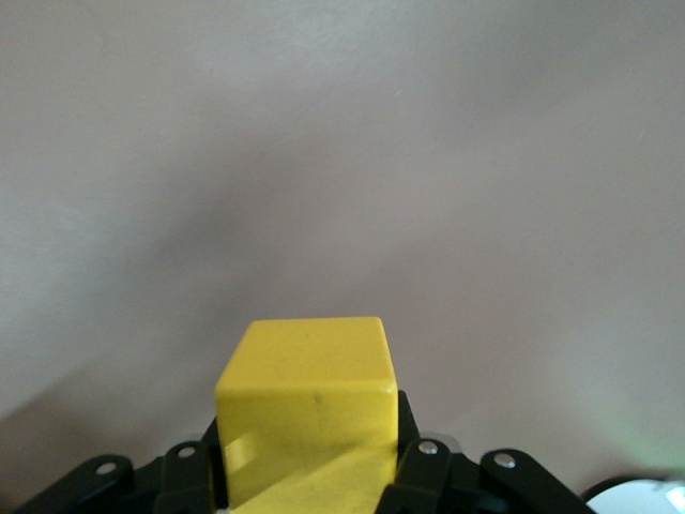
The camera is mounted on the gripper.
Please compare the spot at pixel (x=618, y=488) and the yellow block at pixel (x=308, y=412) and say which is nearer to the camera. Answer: the yellow block at pixel (x=308, y=412)
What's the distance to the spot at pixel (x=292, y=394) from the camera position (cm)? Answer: 11.1 cm
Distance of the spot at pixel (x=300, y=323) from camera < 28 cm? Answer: yes
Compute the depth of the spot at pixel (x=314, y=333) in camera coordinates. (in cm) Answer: 14.2 cm
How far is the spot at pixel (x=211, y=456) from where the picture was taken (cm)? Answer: 11.7 cm
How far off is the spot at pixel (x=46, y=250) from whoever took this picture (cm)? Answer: 35.5 cm
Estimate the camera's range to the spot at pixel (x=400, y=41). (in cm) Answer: 32.2 cm
